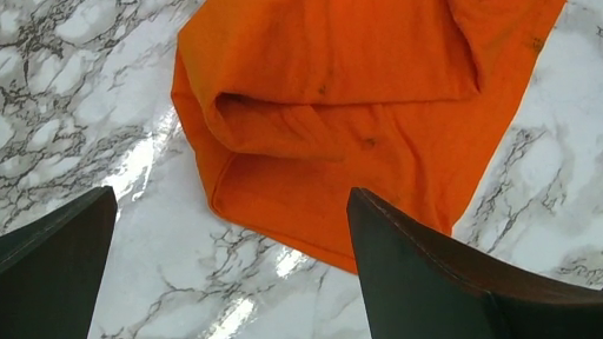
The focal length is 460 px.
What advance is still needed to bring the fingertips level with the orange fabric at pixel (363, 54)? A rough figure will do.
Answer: 0.14 metres
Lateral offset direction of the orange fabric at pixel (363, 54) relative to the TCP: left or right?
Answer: right
